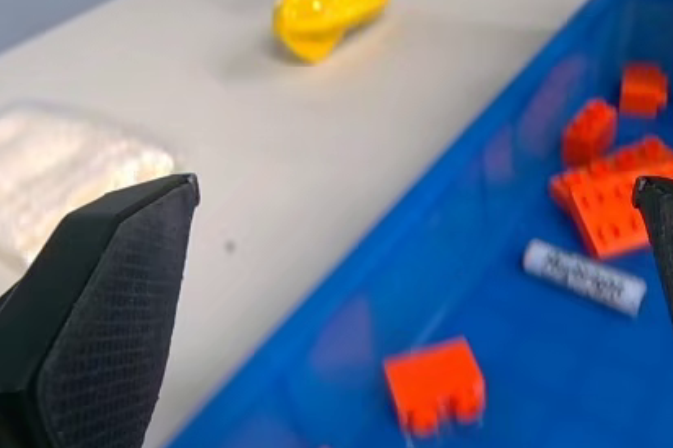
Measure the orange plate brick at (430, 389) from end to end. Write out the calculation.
Real size: about 3.0 cm
Endpoints: (395, 400), (481, 375)
Size in the image = sqrt((481 - 395)^2 + (400 - 375)^2) = 90 px
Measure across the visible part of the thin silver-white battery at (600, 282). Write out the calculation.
Real size: about 4.6 cm
Endpoints: (525, 251), (642, 300)
Size in the image = sqrt((642 - 525)^2 + (300 - 251)^2) = 127 px
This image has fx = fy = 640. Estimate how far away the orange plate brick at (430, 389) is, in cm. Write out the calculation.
Distance = focal length * real size / size in the image = 640 * 3.0 / 90 = 21.3 cm
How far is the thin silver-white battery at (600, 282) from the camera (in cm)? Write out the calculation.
Distance = focal length * real size / size in the image = 640 * 4.6 / 127 = 23.2 cm
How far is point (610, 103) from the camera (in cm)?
34.5
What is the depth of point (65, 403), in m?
0.06
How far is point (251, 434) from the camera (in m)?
0.17
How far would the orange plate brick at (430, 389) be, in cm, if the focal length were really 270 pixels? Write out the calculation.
Distance = focal length * real size / size in the image = 270 * 3.0 / 90 = 9.0 cm
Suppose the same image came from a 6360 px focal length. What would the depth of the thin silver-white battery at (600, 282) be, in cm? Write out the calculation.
Distance = focal length * real size / size in the image = 6360 * 4.6 / 127 = 230.4 cm
